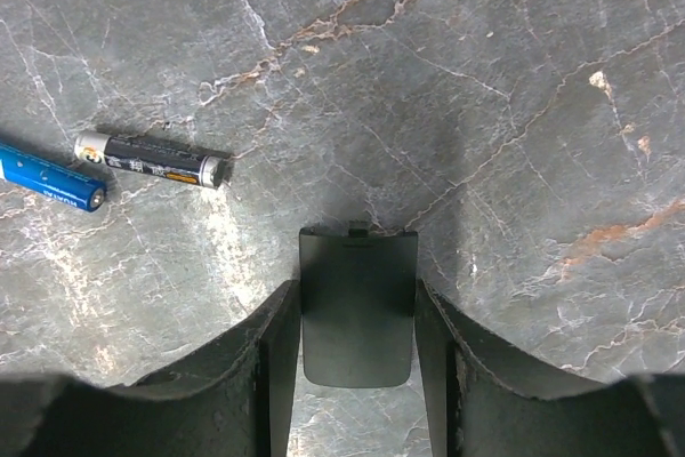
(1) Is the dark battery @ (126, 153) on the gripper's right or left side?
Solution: Left
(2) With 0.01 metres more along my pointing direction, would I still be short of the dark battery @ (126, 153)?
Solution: Yes
